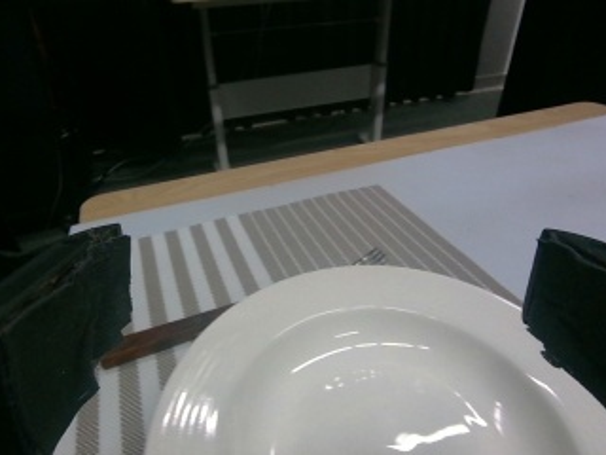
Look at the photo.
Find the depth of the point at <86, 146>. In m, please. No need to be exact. Around 1.68m.
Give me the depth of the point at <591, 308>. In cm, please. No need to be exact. I'd estimate 8cm.
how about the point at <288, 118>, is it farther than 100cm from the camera yes
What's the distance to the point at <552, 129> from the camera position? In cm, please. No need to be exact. Maybe 54cm.
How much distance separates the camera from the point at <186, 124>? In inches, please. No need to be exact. Its depth is about 70in.
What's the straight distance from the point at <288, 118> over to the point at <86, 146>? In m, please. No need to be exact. Approximately 1.02m.
